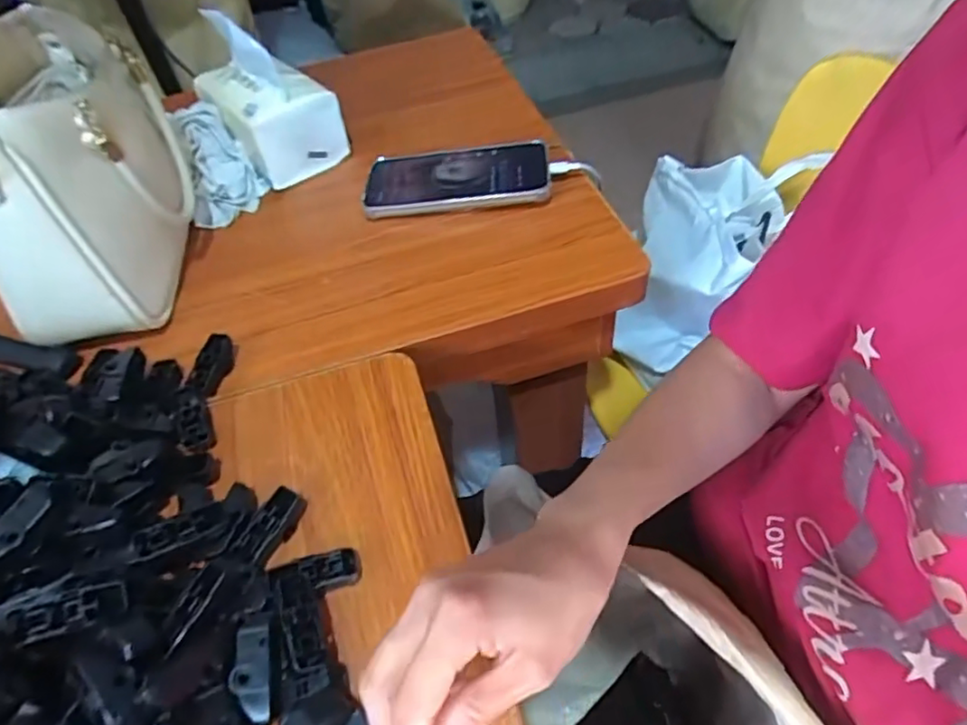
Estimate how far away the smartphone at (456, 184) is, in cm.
56.7
